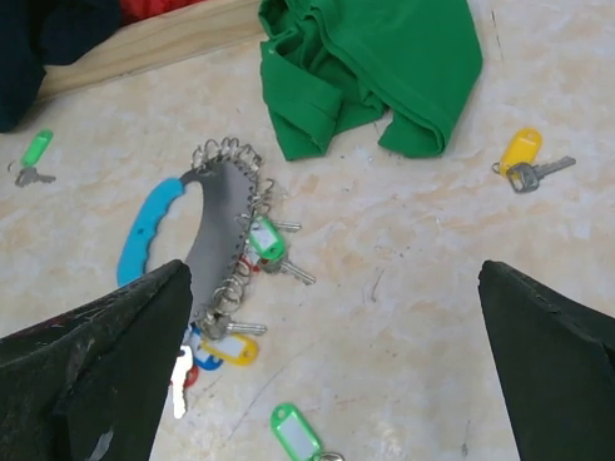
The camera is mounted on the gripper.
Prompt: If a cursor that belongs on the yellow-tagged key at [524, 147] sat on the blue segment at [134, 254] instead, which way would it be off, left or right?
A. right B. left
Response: B. left

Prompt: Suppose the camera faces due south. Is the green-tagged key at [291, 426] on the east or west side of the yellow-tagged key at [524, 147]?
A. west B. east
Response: B. east

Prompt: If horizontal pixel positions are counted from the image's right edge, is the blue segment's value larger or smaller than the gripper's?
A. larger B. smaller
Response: A. larger

